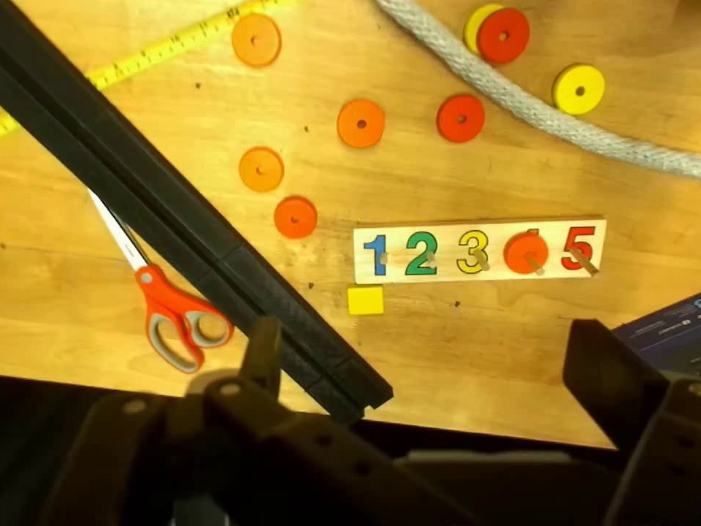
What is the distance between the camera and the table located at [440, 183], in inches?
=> The depth is 18.0 in.
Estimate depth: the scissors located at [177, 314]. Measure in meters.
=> It's 0.496 m away.
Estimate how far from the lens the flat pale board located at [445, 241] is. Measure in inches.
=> The flat pale board located at [445, 241] sits about 18.5 in away.
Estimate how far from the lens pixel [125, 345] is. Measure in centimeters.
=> 52.4 cm from the camera.
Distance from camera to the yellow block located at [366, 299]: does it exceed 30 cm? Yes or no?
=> yes
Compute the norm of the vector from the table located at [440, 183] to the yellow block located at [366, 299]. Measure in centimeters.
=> Straight line: 12.5 cm.
